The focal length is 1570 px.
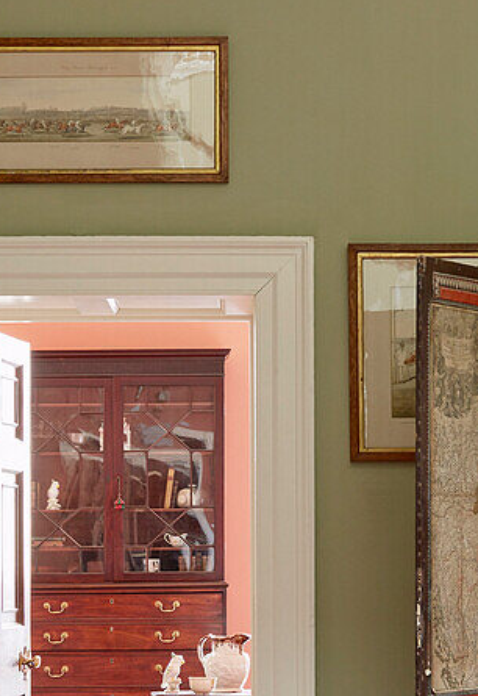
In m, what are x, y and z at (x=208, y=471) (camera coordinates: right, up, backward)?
(-0.19, -0.77, -9.76)

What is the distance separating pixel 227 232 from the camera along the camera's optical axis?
5.15m

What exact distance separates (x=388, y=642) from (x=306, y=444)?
0.69 metres

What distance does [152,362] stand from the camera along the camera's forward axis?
982cm

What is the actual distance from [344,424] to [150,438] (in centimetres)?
482

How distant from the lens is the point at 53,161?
5.18 m

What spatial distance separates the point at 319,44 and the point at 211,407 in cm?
484

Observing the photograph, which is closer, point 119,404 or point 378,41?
point 378,41

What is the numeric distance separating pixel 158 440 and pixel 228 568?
1.12 metres

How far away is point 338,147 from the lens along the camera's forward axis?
17.0 feet

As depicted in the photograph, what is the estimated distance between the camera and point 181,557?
380 inches

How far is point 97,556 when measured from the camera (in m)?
9.67

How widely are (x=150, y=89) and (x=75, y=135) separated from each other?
0.28 meters

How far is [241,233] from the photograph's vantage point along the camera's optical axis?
514 centimetres

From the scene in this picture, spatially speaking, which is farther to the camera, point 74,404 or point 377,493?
point 74,404

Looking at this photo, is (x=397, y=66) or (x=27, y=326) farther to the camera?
(x=27, y=326)

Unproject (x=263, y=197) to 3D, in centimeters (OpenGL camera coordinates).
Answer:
(8, 49, -516)

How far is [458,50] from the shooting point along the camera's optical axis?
205 inches

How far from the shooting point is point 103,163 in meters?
5.17

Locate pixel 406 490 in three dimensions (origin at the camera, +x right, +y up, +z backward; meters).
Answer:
(0.54, -0.46, -5.07)

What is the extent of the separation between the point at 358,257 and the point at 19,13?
1363 millimetres
